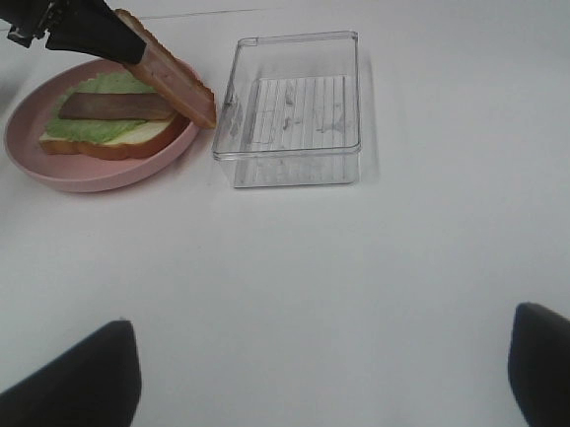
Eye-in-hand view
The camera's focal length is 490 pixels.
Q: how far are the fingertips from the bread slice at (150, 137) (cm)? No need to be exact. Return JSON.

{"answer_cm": 42}

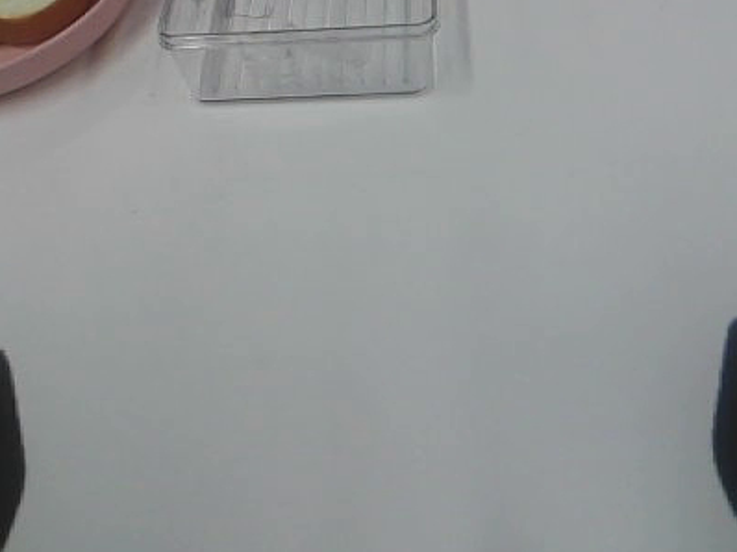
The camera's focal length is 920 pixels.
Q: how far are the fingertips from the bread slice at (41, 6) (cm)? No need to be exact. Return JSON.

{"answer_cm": 42}

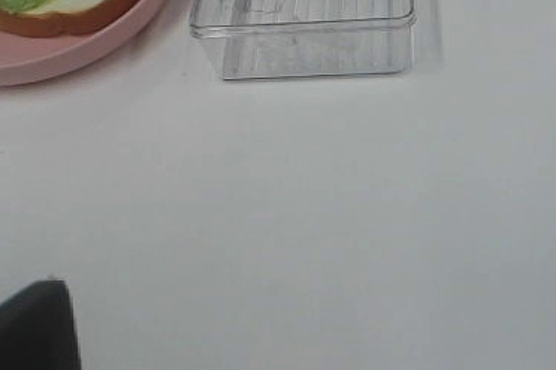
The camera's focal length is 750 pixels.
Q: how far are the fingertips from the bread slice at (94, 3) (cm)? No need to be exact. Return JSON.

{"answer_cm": 42}

